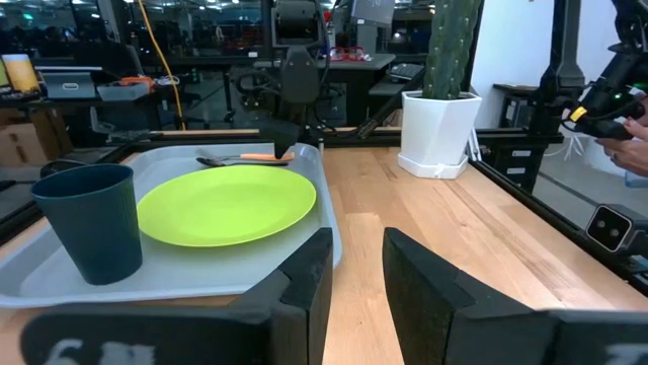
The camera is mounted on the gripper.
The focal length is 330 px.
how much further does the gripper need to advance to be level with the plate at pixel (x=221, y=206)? ~342 mm
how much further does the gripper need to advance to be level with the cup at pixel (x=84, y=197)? ~164 mm
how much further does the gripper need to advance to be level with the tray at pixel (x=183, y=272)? ~201 mm
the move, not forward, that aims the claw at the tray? 164 mm left; 151 mm down
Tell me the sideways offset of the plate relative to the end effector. 166 mm left
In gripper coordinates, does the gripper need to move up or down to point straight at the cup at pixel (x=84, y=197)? down
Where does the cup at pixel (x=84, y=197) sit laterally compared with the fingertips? 221 mm left
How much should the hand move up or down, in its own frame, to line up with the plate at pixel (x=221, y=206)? 136 mm down
